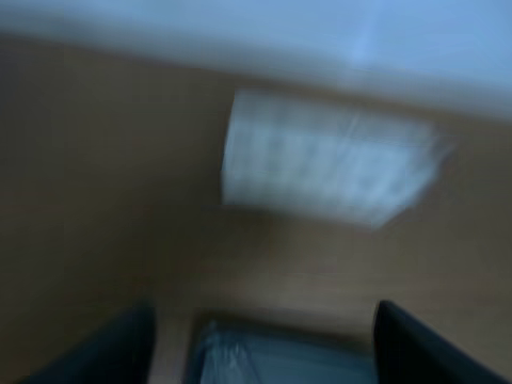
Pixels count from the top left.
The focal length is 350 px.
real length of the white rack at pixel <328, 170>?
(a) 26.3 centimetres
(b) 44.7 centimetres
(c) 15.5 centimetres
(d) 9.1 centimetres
(a) 26.3 centimetres
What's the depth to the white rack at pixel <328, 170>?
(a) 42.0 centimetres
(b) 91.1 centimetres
(a) 42.0 centimetres
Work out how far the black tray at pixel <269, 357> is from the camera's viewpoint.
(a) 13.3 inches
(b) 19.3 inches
(a) 13.3 inches
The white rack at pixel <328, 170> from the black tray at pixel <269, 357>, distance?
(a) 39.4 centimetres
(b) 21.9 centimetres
(b) 21.9 centimetres
